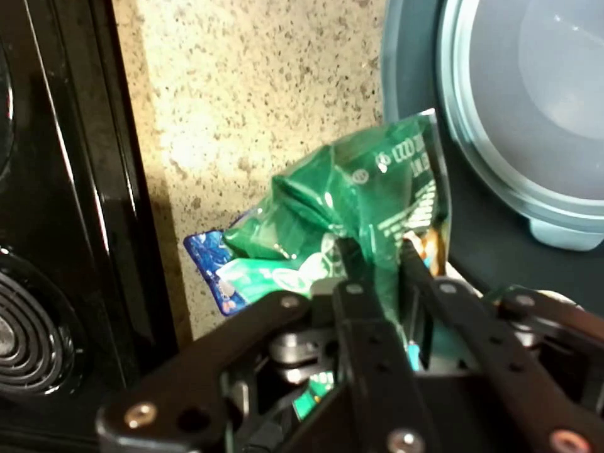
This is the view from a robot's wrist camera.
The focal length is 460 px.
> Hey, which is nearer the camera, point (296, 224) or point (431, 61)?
Point (296, 224).
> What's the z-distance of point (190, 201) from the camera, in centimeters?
38.9 cm.
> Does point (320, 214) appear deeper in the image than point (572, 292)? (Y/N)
N.
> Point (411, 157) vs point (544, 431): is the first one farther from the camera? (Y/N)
Y.
